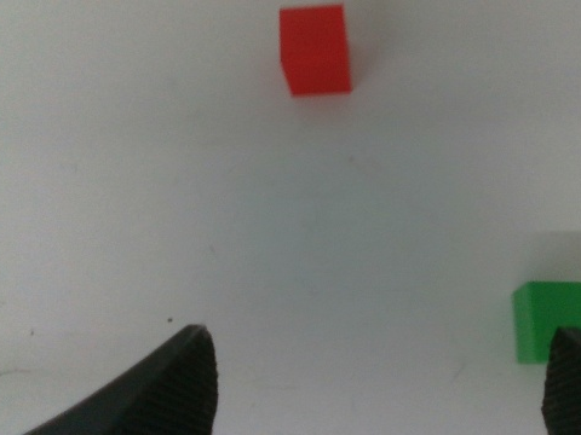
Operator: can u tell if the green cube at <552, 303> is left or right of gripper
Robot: right
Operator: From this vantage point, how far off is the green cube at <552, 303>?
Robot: about 13.4 in
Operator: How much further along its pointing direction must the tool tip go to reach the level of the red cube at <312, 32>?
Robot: about 13.3 in
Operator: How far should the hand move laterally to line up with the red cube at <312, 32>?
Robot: 1.4 in to the left
